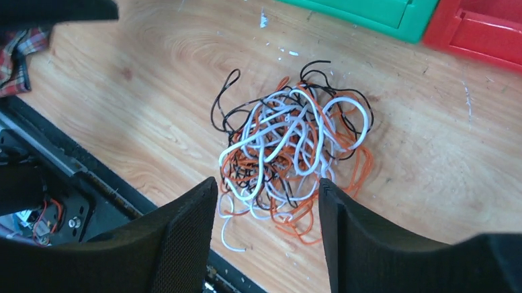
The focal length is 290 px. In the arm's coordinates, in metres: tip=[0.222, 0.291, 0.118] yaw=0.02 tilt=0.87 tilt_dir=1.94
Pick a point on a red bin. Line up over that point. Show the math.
Red bin: at (497, 25)
Going straight down, the gripper lands at: (308, 167)
Gap right in the image ≈ 0.111 m
Gap up in the image ≈ 0.086 m
Image right, in the arm's axes = (cos(yaw), sin(yaw)) = (cos(0.02), sin(0.02)) = (1.000, 0.020)
Image up, in the arm's axes = (-sin(yaw), cos(yaw)) = (-0.020, 1.000)
Move = gap right × image right + gap up × image up = 0.111 × (1.000, 0.020) + 0.086 × (-0.020, 1.000) = (0.109, 0.088) m
New position = tip + move = (0.222, 0.291) + (0.109, 0.088) = (0.331, 0.379) m
Distance to move = √(0.109² + 0.088²) = 0.140 m
Lined up before the move (within 0.02 m)? 0.140 ≥ 0.02, so no
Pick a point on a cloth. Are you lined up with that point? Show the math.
Cloth: at (20, 43)
Going straight down, the gripper lands at: (308, 167)
Gap right in the image ≈ -0.384 m
Gap up in the image ≈ 0.138 m
Image right, in the arm's axes = (cos(yaw), sin(yaw)) = (cos(0.02), sin(0.02)) = (1.000, 0.020)
Image up, in the arm's axes = (-sin(yaw), cos(yaw)) = (-0.020, 1.000)
Move = gap right × image right + gap up × image up = -0.384 × (1.000, 0.020) + 0.138 × (-0.020, 1.000) = (-0.387, 0.130) m
New position = tip + move = (0.222, 0.291) + (-0.387, 0.130) = (-0.165, 0.421) m
Distance to move = √((-0.387)² + 0.130²) = 0.408 m
Lined up (within 0.02 m)? 0.408 ≥ 0.02, so no
